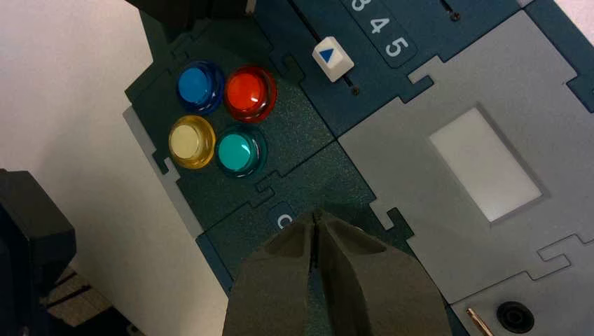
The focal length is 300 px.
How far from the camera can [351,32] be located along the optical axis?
0.502 feet

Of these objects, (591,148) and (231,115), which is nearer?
(591,148)

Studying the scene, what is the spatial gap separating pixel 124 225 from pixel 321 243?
27.1cm

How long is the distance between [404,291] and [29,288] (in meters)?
0.26

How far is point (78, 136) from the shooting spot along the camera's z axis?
327mm

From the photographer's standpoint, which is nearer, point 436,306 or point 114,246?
point 436,306

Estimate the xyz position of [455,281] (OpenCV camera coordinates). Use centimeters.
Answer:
(8.0, 5.4, 14.4)

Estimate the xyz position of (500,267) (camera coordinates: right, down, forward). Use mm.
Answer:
(97, 46, 138)

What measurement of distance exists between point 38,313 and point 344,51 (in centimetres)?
27.6

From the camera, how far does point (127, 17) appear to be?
11.85 inches

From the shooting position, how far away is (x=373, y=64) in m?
0.15

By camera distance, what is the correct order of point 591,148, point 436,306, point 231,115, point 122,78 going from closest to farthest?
point 436,306 < point 591,148 < point 231,115 < point 122,78

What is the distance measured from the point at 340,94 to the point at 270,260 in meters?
0.10

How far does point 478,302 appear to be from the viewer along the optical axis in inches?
5.56

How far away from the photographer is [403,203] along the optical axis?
0.15m

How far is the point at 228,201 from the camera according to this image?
0.592 ft

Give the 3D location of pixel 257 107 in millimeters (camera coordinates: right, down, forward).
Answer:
(-19, -35, 165)

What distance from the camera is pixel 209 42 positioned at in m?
0.18

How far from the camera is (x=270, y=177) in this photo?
171 millimetres

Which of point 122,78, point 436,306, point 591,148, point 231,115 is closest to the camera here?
point 436,306

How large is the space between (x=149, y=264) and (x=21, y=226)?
0.405 ft

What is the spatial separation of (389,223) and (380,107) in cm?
6.0

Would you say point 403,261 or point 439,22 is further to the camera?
point 439,22
